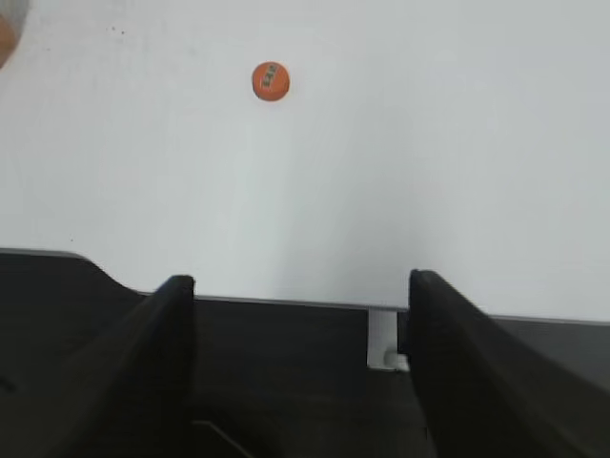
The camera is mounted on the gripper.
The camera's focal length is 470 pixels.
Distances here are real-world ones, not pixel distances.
How far would I have to move to get from the spot at pixel 85,239 to the spot at pixel 370,260 in a straight line? Tell me briefly. Somewhere around 202 mm.
Report the depth value at the spot at pixel 542,223. Tell me briefly. Roughly 344 mm.
please estimate depth for the spot at pixel 85,239
Answer in a sentence. I'd say 333 mm.
